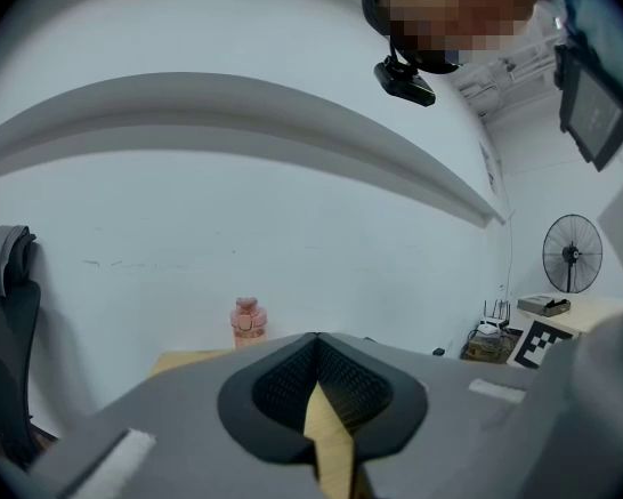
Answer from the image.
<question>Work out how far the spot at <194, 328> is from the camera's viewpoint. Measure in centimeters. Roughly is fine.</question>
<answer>42 centimeters.</answer>
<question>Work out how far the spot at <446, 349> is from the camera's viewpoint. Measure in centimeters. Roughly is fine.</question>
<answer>95 centimeters.</answer>
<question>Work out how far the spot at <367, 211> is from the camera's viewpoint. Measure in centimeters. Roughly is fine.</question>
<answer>68 centimeters.</answer>
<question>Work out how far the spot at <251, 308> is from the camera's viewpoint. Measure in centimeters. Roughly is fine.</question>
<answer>36 centimeters.</answer>
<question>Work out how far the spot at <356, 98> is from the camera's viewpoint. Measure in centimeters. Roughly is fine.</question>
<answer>48 centimeters.</answer>
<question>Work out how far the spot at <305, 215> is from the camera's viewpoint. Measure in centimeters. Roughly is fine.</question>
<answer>57 centimeters.</answer>
